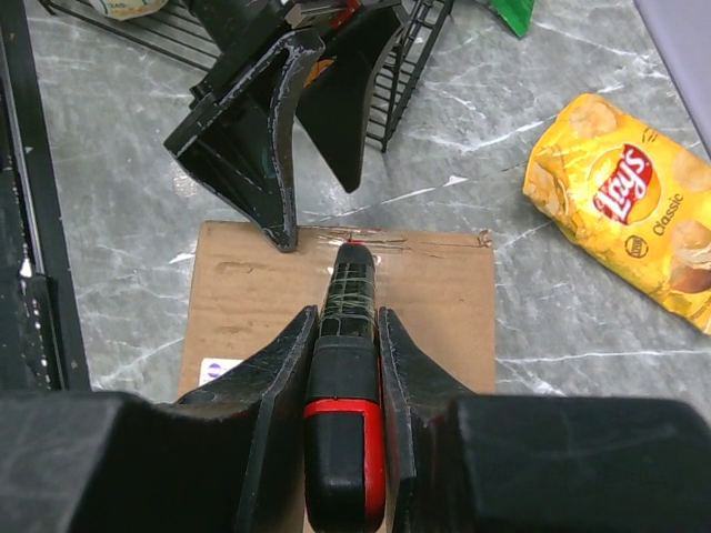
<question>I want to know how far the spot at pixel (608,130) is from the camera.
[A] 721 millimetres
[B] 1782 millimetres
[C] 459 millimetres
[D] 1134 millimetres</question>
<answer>[C]</answer>
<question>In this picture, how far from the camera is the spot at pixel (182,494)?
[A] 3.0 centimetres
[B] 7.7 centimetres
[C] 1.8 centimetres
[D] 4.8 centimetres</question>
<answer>[D]</answer>
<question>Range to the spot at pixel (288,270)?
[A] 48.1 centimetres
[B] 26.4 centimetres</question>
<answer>[B]</answer>
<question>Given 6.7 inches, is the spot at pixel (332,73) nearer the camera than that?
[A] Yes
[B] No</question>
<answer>[B]</answer>
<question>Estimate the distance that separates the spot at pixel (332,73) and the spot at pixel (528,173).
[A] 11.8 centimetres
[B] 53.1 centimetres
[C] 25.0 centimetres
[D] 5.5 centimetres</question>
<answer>[C]</answer>
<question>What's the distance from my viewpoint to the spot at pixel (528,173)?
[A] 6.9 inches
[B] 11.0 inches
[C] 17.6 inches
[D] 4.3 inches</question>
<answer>[C]</answer>
